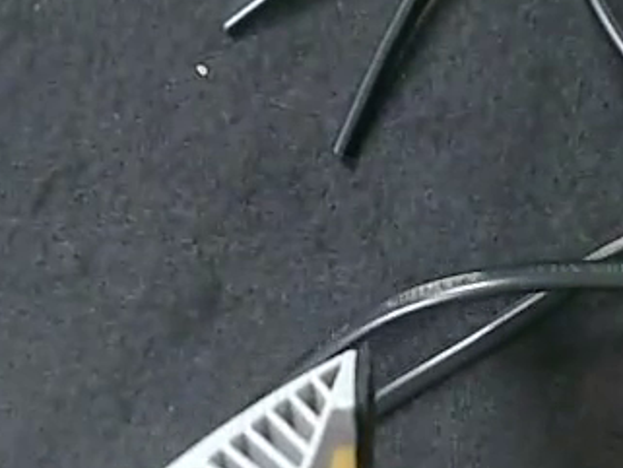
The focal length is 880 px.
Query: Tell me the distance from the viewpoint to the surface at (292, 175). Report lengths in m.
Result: I'd say 0.171 m.
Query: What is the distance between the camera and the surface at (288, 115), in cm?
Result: Approximately 17.3 cm.
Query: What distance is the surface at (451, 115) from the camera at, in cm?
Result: The camera is 16.3 cm from the surface at (451, 115).
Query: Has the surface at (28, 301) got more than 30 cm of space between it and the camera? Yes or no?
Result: No
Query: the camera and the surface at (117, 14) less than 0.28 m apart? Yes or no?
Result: Yes
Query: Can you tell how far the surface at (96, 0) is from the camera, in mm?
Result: About 191 mm from the camera.
